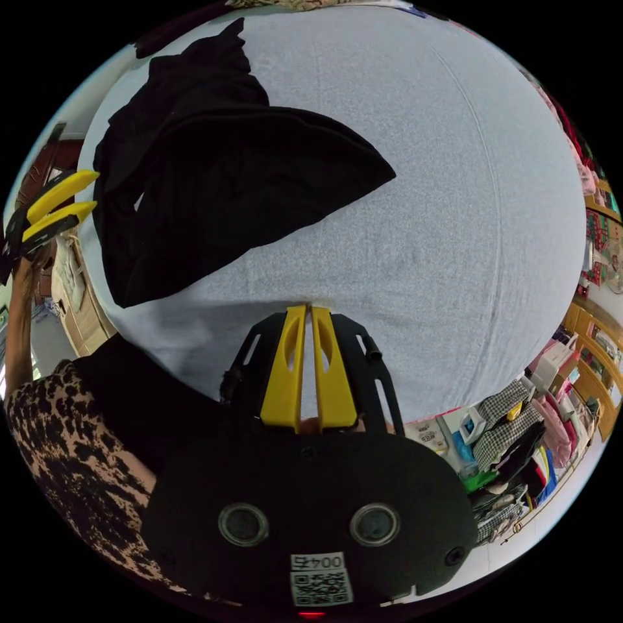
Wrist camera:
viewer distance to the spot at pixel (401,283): 187 mm
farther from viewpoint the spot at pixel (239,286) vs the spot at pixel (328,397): the spot at pixel (239,286)
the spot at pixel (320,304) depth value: 202 mm
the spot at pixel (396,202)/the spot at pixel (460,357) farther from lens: the spot at pixel (460,357)
